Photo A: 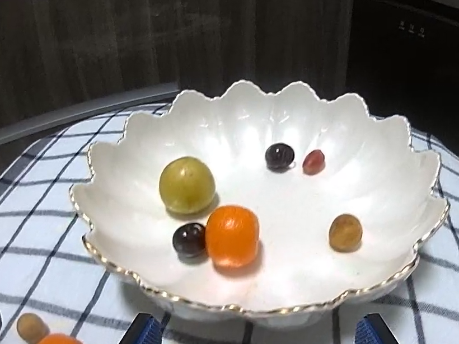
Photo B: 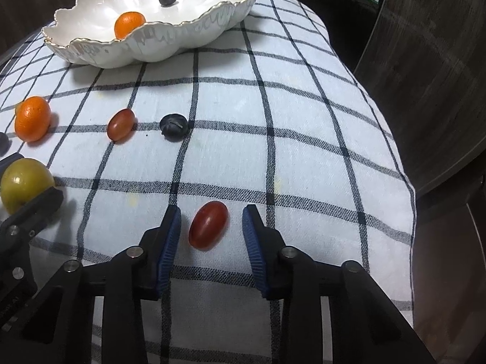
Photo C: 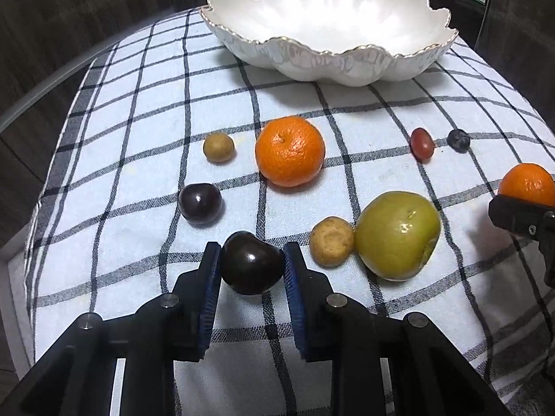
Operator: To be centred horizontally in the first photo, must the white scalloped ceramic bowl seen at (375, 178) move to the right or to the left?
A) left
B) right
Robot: A)
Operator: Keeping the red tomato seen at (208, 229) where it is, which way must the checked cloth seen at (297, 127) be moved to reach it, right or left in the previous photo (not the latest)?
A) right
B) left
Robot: B)
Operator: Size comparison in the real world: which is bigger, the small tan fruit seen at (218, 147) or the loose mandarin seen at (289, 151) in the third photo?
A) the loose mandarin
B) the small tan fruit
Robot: A)
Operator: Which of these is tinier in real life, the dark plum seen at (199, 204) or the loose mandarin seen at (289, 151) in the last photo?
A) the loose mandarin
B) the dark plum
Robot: B)
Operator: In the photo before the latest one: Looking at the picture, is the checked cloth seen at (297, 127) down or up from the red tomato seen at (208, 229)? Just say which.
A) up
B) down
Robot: A)
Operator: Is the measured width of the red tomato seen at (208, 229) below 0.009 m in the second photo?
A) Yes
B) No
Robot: B)
